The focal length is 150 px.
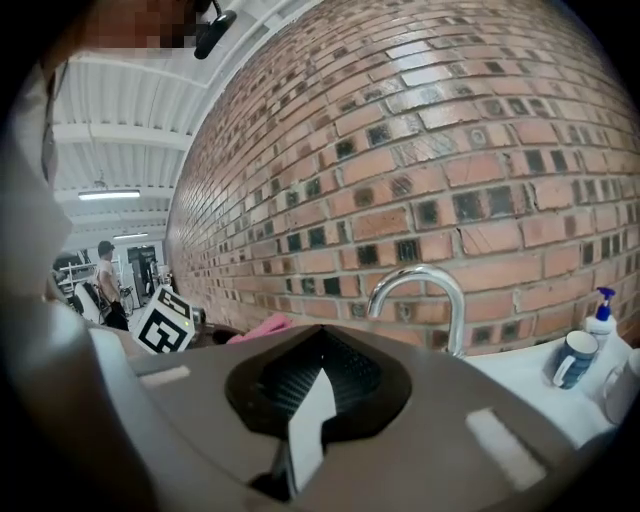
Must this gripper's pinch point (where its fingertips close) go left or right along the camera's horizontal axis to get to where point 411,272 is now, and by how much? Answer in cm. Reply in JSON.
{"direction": "right", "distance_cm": 12.5}

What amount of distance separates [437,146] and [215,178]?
3.155 ft

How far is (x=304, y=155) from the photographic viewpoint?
0.354m

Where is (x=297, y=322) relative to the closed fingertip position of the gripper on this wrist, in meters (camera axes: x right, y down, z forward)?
(-0.070, 0.162, 0.334)

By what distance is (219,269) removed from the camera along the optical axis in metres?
0.742

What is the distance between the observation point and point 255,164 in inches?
18.47

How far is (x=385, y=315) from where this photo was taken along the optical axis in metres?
0.293

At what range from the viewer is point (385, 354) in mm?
62

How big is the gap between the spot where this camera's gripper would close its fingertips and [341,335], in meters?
0.027

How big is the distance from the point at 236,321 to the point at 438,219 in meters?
0.929

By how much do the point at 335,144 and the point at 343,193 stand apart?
0.403ft

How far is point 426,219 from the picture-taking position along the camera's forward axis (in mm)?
232

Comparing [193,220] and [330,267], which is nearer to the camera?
[330,267]

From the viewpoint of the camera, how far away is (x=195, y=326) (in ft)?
0.552

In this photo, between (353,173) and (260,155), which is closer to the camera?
(353,173)

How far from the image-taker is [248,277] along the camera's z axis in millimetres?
564

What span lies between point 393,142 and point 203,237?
3.751 ft

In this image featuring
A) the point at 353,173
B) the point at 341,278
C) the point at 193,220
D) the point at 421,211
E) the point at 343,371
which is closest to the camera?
the point at 343,371

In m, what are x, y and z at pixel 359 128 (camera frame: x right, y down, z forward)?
(0.080, -0.271, 0.268)

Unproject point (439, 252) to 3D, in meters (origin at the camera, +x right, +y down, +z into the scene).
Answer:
(0.206, -0.001, 0.227)

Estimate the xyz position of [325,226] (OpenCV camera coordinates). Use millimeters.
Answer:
(7, -62, 347)

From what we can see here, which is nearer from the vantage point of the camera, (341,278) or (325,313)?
(341,278)

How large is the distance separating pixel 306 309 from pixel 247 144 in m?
0.653

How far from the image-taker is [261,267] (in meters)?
0.504

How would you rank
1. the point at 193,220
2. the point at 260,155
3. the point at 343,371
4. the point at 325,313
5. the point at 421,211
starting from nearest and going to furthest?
1. the point at 343,371
2. the point at 421,211
3. the point at 325,313
4. the point at 260,155
5. the point at 193,220

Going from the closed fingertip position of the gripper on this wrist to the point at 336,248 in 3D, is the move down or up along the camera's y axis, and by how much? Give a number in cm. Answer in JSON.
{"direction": "up", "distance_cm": 6.4}

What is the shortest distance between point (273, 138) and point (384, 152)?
14.41 inches
